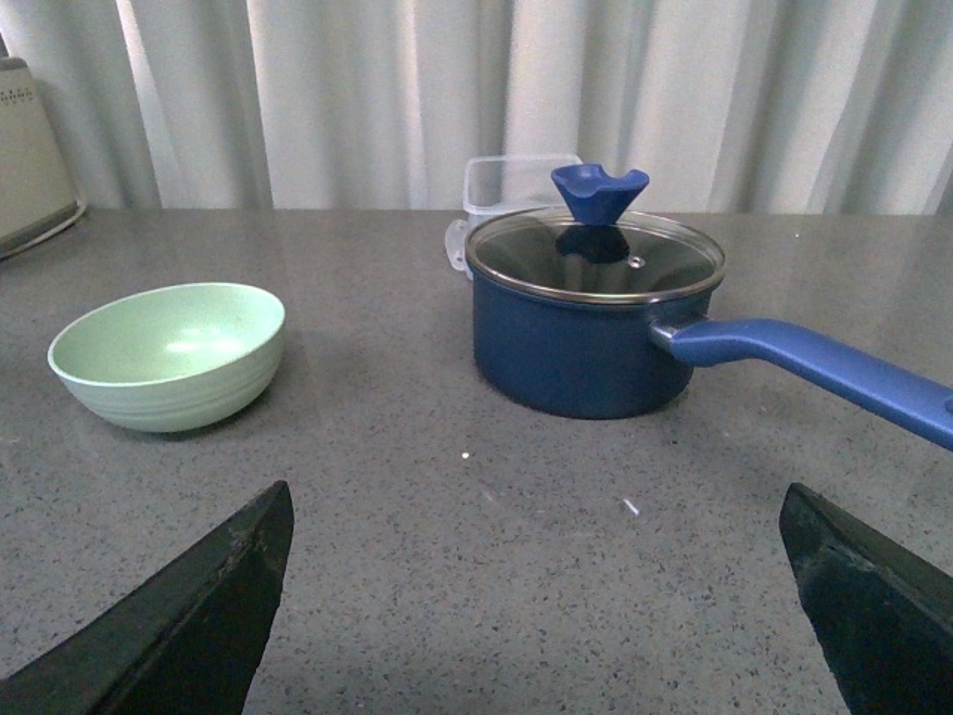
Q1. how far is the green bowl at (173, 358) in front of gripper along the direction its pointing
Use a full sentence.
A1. The approach-axis offset between the TCP and the green bowl is 28.8 cm.

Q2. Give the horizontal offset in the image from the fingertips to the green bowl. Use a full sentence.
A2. In the left-right direction, the green bowl is displaced from the claw by 22.5 cm to the left.

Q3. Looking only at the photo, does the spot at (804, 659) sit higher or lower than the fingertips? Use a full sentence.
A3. The spot at (804, 659) is lower in the photo.

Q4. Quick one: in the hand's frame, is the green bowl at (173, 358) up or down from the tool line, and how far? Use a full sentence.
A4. The up/down offset of the green bowl at (173, 358) from the tool axis, in the gripper frame, is 13.6 cm down.

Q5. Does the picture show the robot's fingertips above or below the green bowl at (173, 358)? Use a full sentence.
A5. In the picture, the robot's fingertips are below the green bowl at (173, 358).

